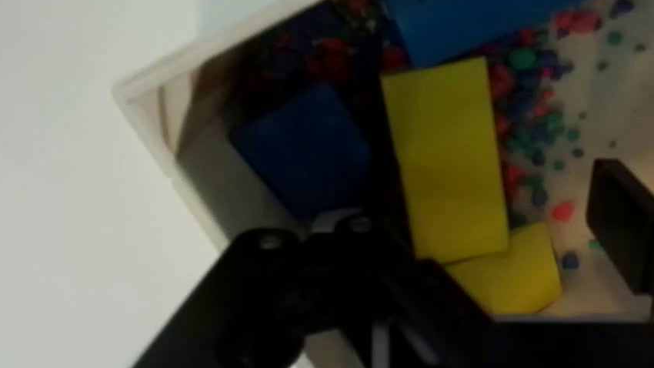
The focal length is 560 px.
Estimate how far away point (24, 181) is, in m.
0.178
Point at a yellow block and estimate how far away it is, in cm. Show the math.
Location: (436, 98)
Edge pixels: (400, 172), (498, 153)
Size in pixels = √((498 - 400)² + (172 - 153)²) = 100 px
Actual size ≈ 2.8 cm
Depth = focal length × actual size / size in pixels = 560 × 2.8 / 100 = 15.7 cm
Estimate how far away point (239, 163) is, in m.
0.150
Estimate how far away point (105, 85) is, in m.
0.170
